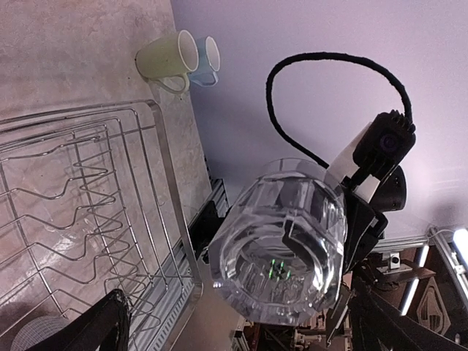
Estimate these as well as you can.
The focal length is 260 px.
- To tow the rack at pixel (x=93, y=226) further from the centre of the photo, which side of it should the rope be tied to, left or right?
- left
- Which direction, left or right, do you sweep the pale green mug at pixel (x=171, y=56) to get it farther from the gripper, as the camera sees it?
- left
